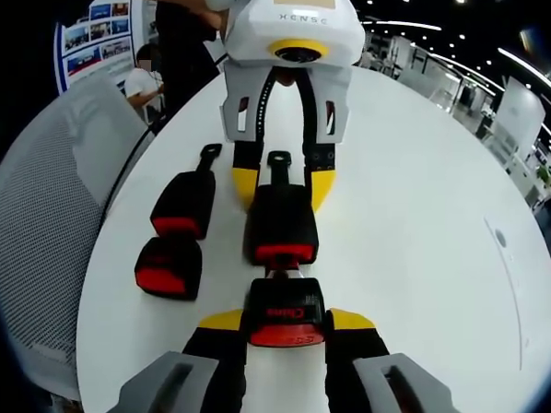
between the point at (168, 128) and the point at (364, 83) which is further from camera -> point at (364, 83)
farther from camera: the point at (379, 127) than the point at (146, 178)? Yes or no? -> yes
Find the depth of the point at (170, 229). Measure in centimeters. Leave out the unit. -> 14.9
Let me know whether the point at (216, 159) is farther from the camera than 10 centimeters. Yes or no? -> yes
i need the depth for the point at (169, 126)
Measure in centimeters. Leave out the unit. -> 32.8
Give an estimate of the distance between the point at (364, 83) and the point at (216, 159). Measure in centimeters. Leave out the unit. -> 79.3
